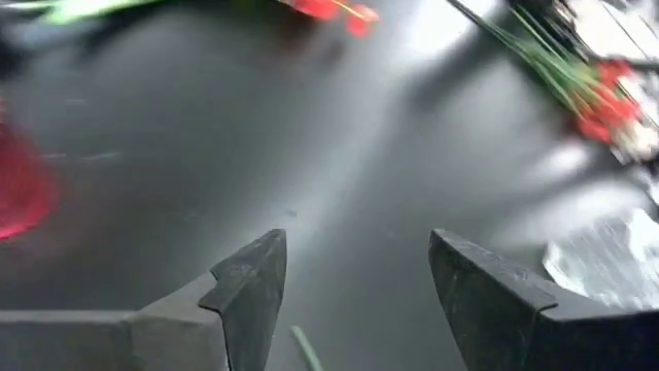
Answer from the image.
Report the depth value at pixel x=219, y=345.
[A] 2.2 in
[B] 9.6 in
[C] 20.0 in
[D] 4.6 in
[A]
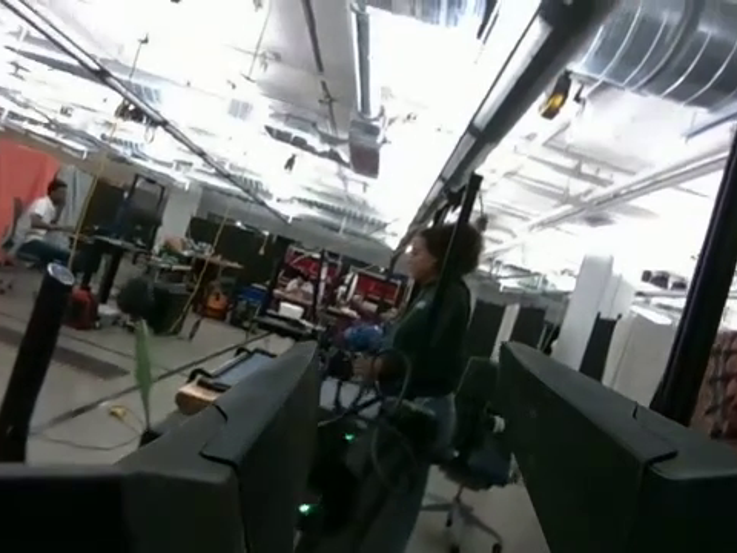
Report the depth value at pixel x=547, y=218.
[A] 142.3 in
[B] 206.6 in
[B]
